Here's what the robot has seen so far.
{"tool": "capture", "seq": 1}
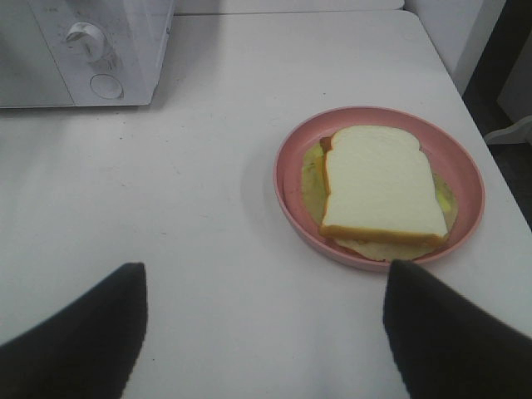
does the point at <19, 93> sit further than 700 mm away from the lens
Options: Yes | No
No
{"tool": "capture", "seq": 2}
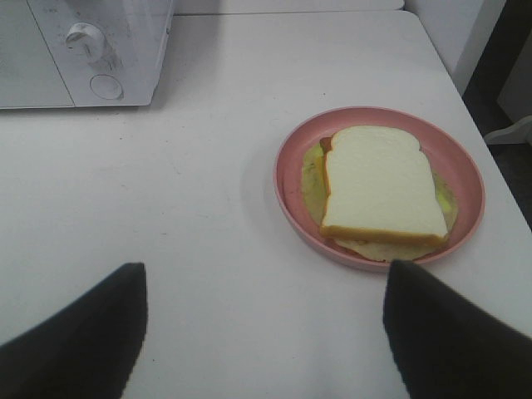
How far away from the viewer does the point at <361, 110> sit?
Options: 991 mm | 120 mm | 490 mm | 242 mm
490 mm
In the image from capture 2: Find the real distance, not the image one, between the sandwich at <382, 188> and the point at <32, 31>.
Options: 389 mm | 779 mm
389 mm
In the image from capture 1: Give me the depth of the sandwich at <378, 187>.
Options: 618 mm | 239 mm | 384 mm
384 mm
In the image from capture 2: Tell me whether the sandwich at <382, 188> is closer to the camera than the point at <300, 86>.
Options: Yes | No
Yes
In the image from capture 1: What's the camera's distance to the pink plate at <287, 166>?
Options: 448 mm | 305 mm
448 mm
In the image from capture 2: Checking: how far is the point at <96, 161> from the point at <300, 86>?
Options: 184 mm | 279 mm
279 mm
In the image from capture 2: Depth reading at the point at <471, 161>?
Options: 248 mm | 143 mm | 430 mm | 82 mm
430 mm
